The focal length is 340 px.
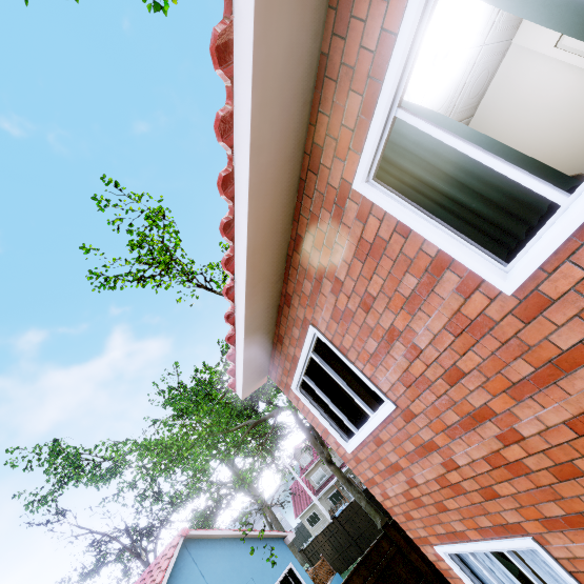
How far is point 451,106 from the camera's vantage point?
184 inches

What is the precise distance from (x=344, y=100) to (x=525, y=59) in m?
3.92

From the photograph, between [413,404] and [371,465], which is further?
[371,465]

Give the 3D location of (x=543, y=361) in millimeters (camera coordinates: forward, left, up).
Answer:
(2249, -1691, -469)

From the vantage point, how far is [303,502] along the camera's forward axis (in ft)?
142

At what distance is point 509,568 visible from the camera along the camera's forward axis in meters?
4.41

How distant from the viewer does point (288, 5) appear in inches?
81.8

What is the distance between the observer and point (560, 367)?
218 cm

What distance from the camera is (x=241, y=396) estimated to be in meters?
6.25

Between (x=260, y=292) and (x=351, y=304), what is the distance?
119 centimetres

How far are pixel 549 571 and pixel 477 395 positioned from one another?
2.32m

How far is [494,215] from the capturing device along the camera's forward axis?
2.23 meters

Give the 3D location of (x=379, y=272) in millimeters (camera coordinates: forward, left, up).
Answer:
(3009, -780, 175)

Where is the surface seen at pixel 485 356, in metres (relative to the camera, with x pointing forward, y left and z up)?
(2.57, -1.49, -0.50)

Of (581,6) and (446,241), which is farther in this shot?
(446,241)

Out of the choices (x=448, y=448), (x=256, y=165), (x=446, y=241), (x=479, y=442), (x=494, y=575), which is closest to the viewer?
(x=446, y=241)

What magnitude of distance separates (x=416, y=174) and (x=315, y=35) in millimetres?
1169

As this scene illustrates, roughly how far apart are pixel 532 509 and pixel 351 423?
251 cm

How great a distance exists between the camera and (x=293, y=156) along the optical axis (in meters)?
2.96

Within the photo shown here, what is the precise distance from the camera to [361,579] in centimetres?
882

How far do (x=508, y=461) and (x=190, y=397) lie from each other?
82.2ft

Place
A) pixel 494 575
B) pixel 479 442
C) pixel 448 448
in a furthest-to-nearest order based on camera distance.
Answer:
pixel 494 575 > pixel 448 448 > pixel 479 442

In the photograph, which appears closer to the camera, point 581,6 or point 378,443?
point 581,6
